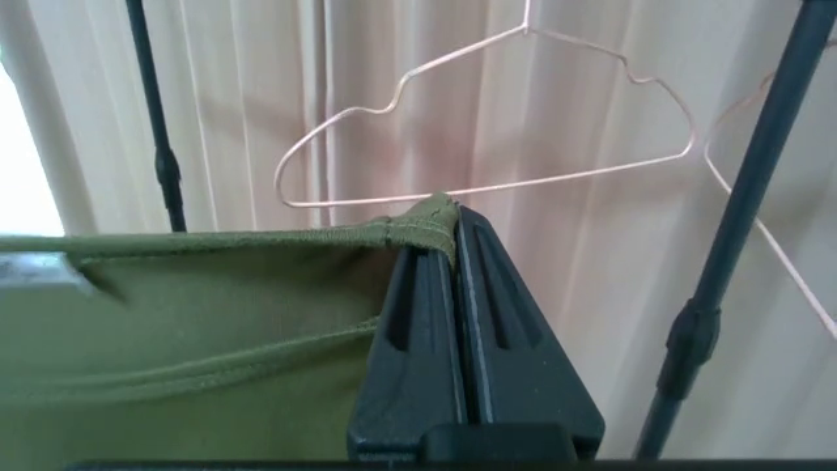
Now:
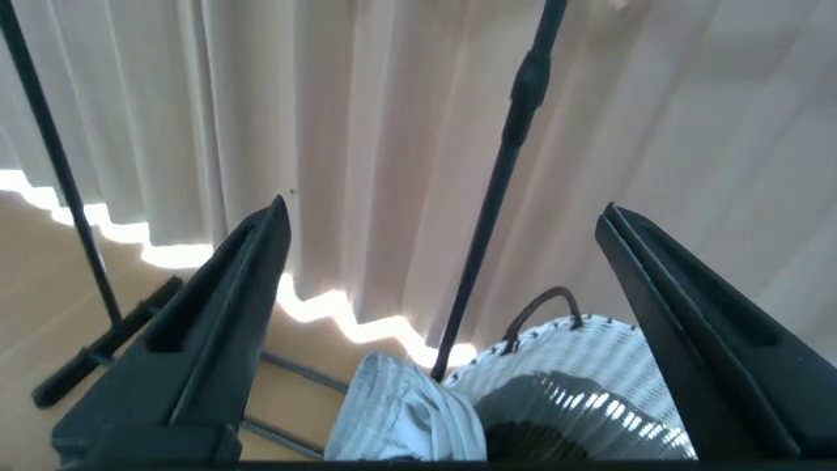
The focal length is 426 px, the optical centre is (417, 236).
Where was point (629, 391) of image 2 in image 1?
out of view
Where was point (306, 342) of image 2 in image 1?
out of view
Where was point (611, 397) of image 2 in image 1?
out of view
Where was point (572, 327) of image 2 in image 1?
out of view
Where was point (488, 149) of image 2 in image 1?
[619, 330]
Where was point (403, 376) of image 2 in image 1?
out of view
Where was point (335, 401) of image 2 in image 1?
out of view
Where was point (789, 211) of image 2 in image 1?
out of view
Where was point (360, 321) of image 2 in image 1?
out of view
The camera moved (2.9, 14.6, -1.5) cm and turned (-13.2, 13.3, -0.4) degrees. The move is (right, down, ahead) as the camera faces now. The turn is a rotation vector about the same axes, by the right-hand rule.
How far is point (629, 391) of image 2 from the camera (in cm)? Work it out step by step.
In image 1: out of view, so can't triangulate
Depth by eye: about 67.5 cm
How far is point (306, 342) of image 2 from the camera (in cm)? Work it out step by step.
In image 1: out of view, so can't triangulate
Depth by eye: about 99.4 cm
